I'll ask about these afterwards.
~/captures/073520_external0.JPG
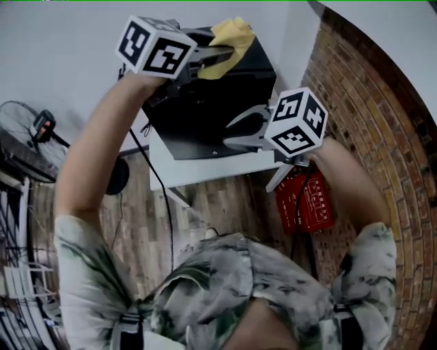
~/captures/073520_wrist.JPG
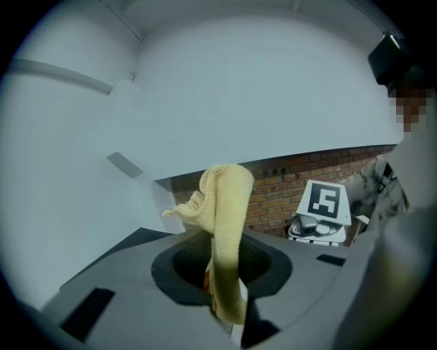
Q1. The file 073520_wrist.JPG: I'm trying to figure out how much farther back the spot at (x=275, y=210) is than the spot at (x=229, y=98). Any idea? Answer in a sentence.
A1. Along the depth axis, the spot at (x=275, y=210) lies beyond the spot at (x=229, y=98) by 8.6 inches.

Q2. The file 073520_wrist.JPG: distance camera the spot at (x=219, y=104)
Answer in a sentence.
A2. Looking through the camera, the spot at (x=219, y=104) is about 19.4 inches away.

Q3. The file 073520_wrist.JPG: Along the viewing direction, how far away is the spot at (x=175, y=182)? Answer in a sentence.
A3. The range from the camera to the spot at (x=175, y=182) is 30.7 inches.

